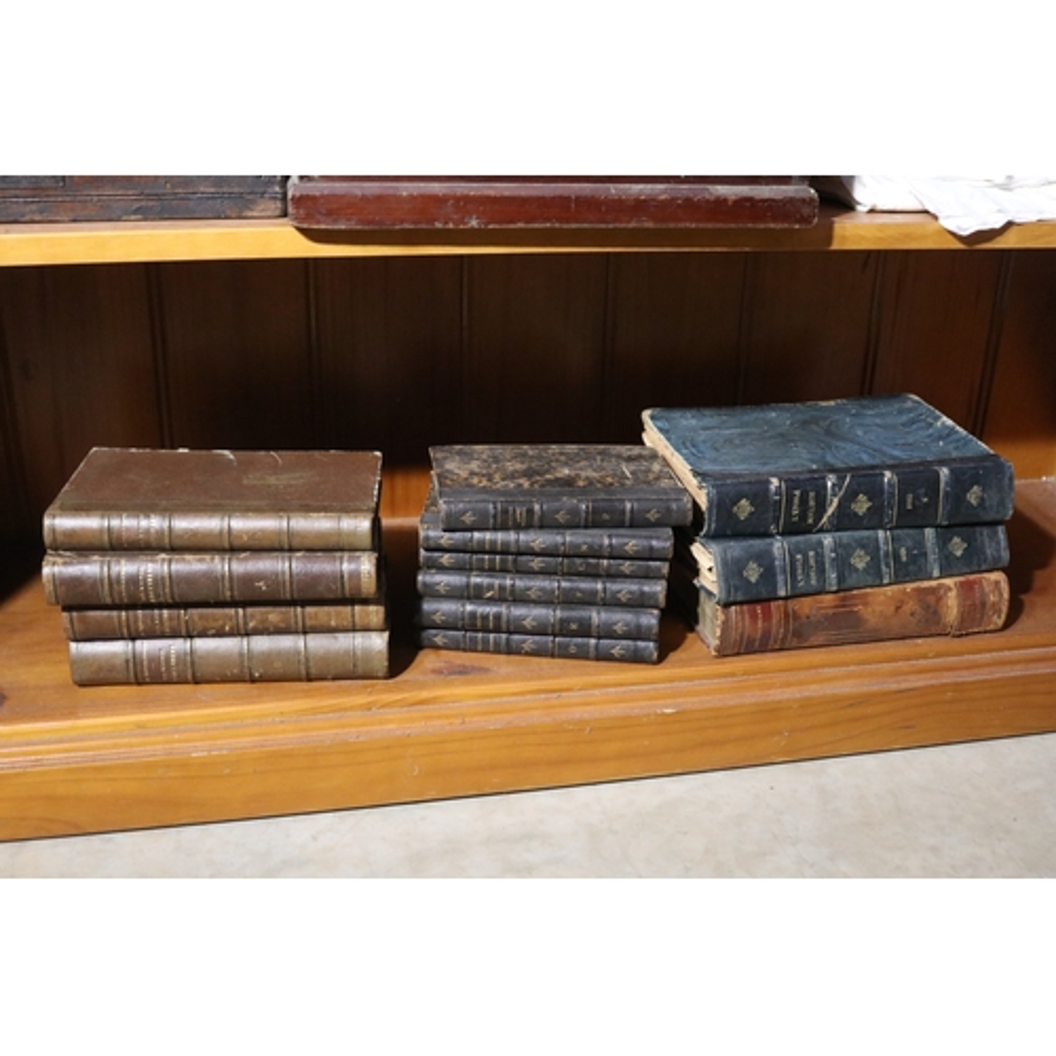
<question>Judge whether the book stack on right at (837, 522) lies more than 60 centimetres away from the camera. Yes or no?</question>
<answer>Yes.</answer>
<question>What's the depth of the book spine at (208, 577) in this frame? Write numbers in words.</question>
<answer>One hundred thirty-one centimetres.</answer>
<question>What's the camera's distance to the brown leather book at (218, 499)? Write numbers in words.</question>
<answer>One hundred thirty-three centimetres.</answer>
<question>the point at (860, 227) further than 300 centimetres from cam
Yes or no?</question>
<answer>No.</answer>
<question>Estimate the camera's range to the point at (129, 767). Write numbers in words.</question>
<answer>One hundred thirty-two centimetres.</answer>
<question>Compute the depth of the stack of brown leather books at (220, 567) in camera coordinates. Write numbers in words.</question>
<answer>One hundred thirty-one centimetres.</answer>
